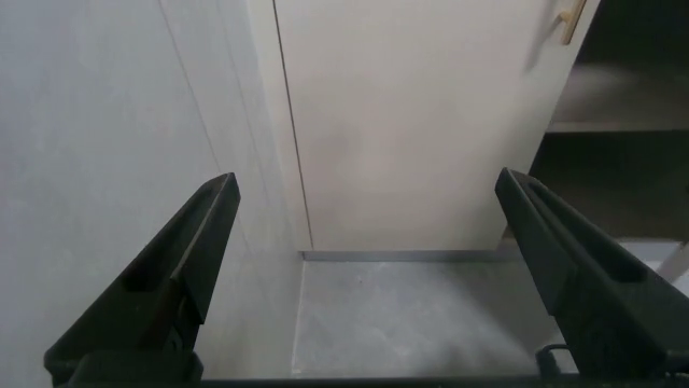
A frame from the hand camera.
point (383, 240) distance from viewpoint: 75cm
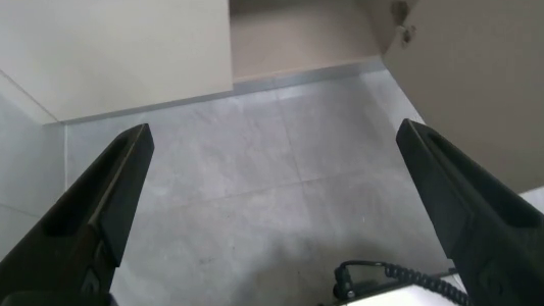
point (198, 134) distance from viewpoint: 83cm
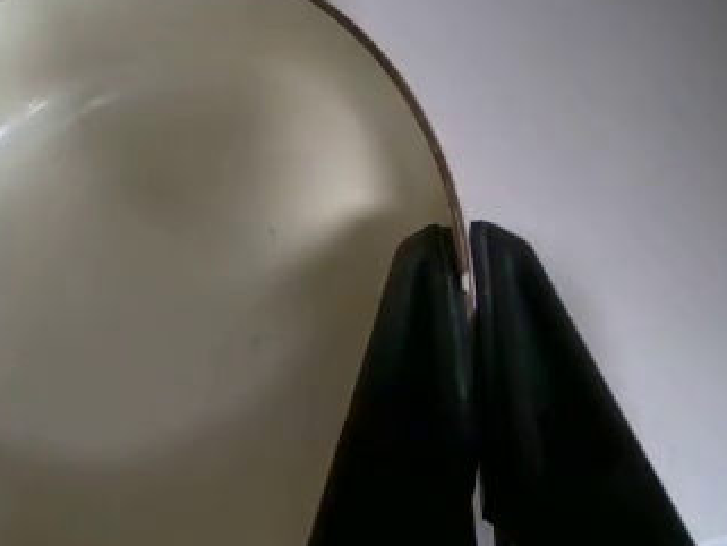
point (306, 456) distance from viewpoint: 16cm
